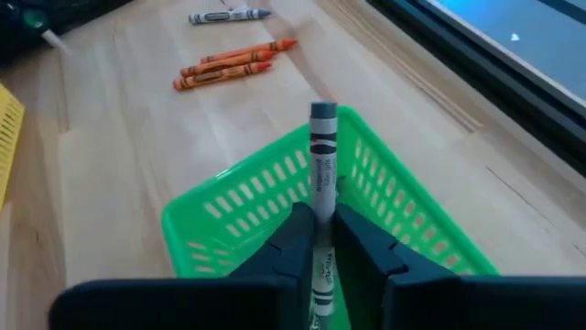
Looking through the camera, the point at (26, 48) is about 13.8 inches away.
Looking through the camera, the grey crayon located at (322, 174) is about 3.8 inches away.
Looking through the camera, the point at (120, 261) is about 8.0 inches away.
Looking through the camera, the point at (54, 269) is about 8.3 inches away.
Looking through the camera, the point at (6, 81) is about 13.3 inches away.
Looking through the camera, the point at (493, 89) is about 7.8 inches away.
